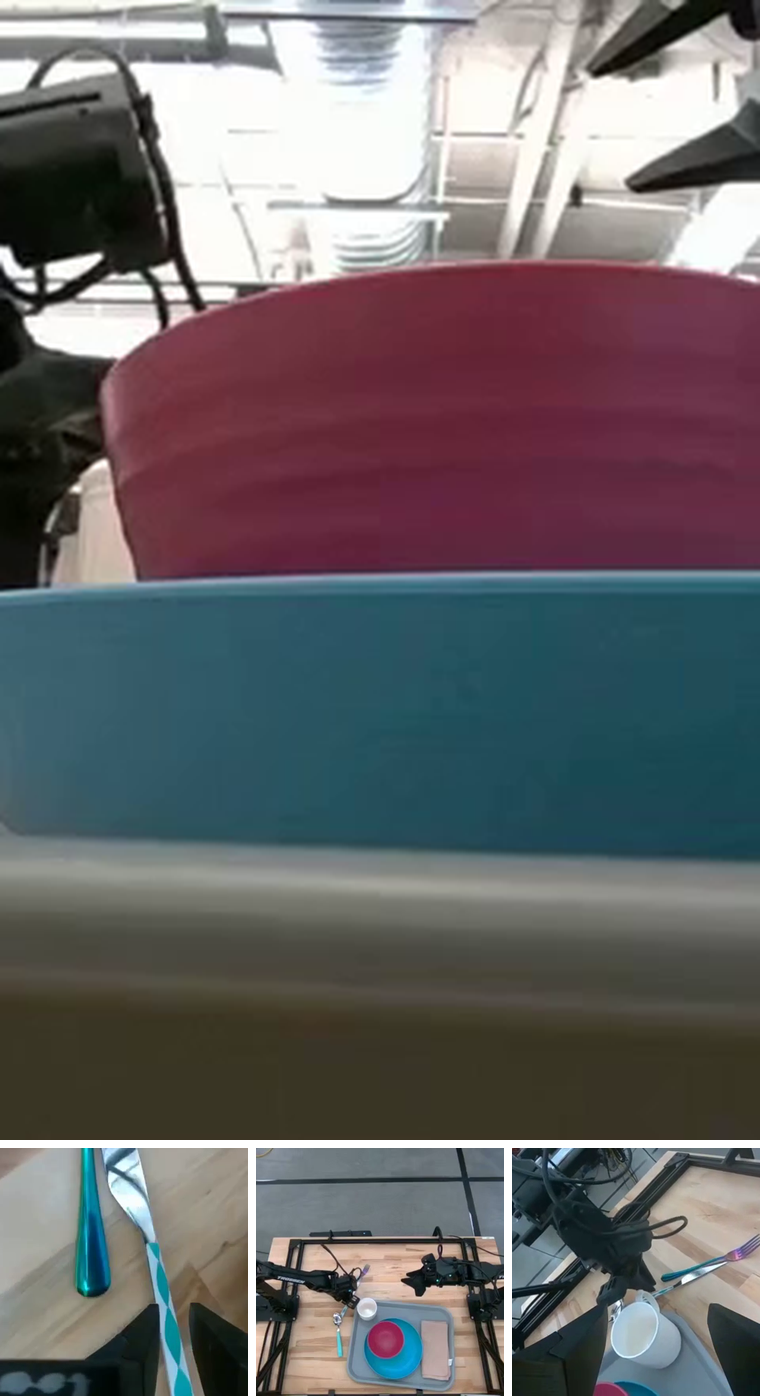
Measured from the camera, the surface at column 227, row 1246 sits behind the surface at column 68, row 1392 by 10 cm.
The camera's distance to the surface at column 116, row 1174 comes out to 13 cm.
Seen from the camera, the surface at column 193, row 1361 lies at a depth of 14 cm.
The camera's distance to the surface at column 123, row 1311 comes out to 14 cm.
The surface at column 4, row 1198 is at a depth of 13 cm.
The surface at column 16, row 1204 appears at a camera distance of 13 cm.
